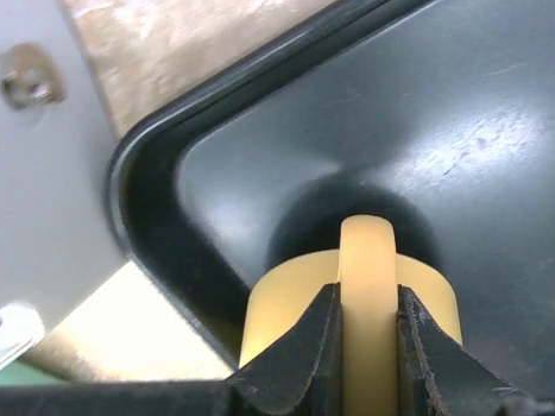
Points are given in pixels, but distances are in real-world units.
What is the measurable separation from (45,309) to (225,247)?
0.230 feet

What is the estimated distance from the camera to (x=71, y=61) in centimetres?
17.4

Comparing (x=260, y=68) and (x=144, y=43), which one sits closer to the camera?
(x=260, y=68)

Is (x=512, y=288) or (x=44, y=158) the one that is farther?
(x=512, y=288)

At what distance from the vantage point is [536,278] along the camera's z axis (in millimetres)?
199

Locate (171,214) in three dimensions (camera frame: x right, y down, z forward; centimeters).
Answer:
(-3.7, 0.3, 19.9)

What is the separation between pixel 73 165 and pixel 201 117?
0.136ft

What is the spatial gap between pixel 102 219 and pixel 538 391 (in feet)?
0.67

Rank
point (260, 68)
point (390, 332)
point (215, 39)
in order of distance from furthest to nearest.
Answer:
point (215, 39) → point (260, 68) → point (390, 332)

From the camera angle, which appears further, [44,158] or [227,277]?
[227,277]

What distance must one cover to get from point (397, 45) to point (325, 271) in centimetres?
7.7

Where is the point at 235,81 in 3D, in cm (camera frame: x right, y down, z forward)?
(-1.1, -3.7, 15.7)

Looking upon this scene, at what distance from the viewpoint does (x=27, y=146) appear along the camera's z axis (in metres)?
0.16

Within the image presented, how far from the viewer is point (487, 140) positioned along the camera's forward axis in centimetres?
17.6

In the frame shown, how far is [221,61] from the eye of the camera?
7.04 inches

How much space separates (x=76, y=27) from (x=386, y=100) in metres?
0.10

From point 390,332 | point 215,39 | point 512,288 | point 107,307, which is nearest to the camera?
point 390,332

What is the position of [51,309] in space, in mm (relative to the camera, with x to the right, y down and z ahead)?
(-62, 29, 158)

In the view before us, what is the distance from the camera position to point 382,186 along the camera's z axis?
0.622ft

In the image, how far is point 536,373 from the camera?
0.22 meters

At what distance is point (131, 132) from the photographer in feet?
0.55

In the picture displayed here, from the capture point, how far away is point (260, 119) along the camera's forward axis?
184 millimetres

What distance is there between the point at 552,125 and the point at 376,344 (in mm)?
110
